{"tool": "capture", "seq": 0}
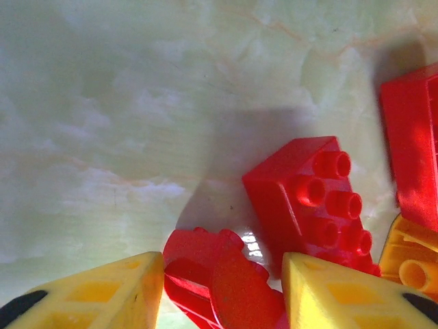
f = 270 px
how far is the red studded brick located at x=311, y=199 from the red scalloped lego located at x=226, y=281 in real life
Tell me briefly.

37 mm

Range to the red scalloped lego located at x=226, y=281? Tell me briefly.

About 78 mm from the camera.

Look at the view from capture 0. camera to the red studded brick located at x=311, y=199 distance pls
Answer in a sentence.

It's roughly 86 mm from the lens.

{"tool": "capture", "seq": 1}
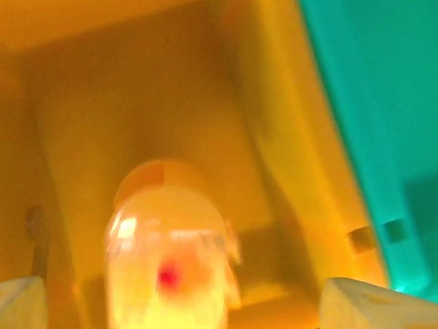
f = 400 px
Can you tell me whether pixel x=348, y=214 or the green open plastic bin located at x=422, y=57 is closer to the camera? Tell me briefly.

Pixel x=348, y=214, by the look of it.

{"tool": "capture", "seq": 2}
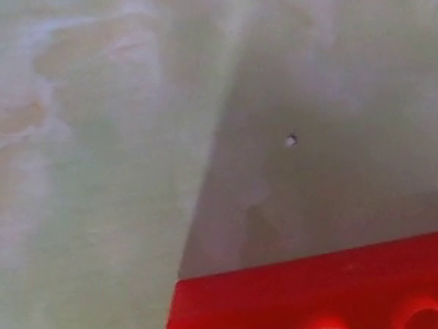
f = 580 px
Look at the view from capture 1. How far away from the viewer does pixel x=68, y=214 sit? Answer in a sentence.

The depth is 185 mm.

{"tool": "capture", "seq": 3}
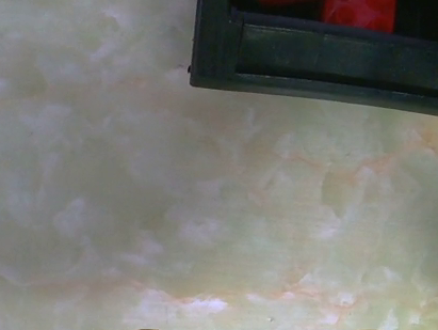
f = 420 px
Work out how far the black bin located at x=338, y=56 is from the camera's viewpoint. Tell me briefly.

Estimated at 146 mm.

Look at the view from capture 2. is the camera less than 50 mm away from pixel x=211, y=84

No

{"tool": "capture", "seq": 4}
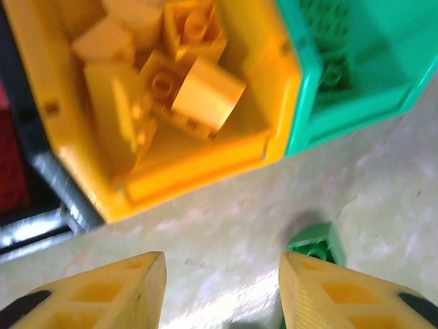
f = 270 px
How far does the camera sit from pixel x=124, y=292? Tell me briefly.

64 mm, roughly.

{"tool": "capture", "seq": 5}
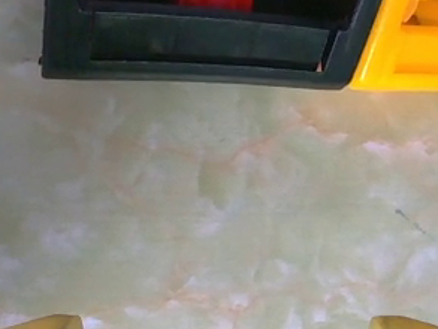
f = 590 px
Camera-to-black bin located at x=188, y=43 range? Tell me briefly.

Depth: 203 mm.

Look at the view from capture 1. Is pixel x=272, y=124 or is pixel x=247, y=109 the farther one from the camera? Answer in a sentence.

Pixel x=247, y=109 is the farther one.

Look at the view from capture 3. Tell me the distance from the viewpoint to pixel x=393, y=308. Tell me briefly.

About 180 mm.

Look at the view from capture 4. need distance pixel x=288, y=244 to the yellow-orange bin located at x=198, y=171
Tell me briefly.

Roughly 103 mm.

